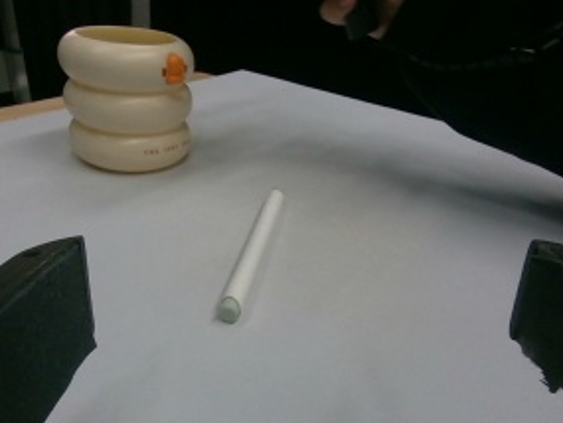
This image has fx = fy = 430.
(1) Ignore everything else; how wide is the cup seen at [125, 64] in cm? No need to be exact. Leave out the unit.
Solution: 10
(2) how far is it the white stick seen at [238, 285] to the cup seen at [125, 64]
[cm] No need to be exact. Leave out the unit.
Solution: 19
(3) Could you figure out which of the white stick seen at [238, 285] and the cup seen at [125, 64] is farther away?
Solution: cup
